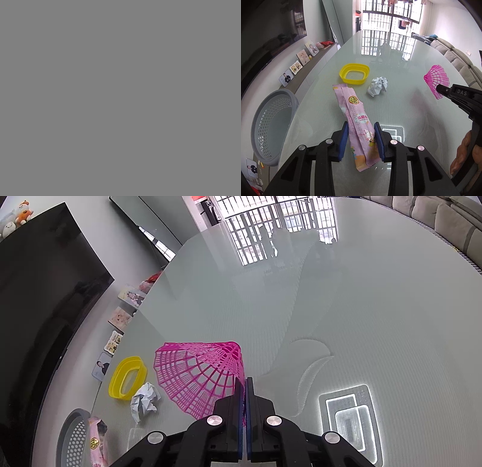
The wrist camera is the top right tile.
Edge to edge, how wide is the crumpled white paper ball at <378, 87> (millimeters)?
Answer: 47 mm
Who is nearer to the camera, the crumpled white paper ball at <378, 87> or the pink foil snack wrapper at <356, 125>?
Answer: The pink foil snack wrapper
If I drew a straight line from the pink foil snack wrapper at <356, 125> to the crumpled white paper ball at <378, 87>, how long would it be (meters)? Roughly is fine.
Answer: 0.10 m
